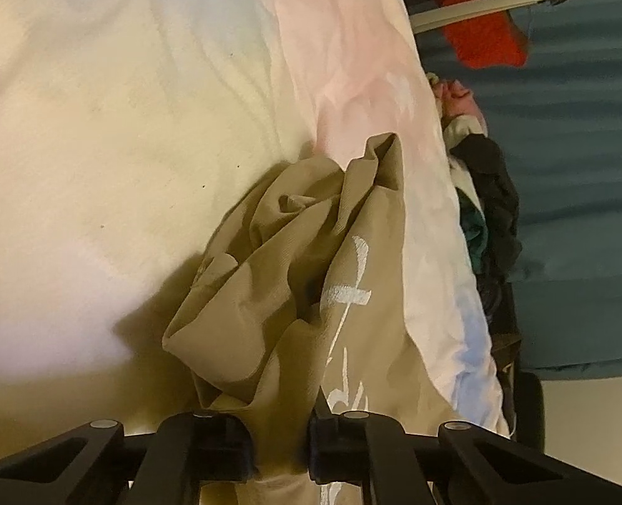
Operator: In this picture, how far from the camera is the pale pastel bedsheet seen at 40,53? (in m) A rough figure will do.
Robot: 0.11 m
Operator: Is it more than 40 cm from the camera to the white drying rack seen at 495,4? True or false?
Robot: true
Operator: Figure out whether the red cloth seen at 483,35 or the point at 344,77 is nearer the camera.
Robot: the point at 344,77
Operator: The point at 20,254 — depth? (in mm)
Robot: 105 mm
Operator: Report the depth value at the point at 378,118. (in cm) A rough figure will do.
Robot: 39 cm
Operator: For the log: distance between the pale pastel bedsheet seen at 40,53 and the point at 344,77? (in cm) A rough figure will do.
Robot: 25 cm
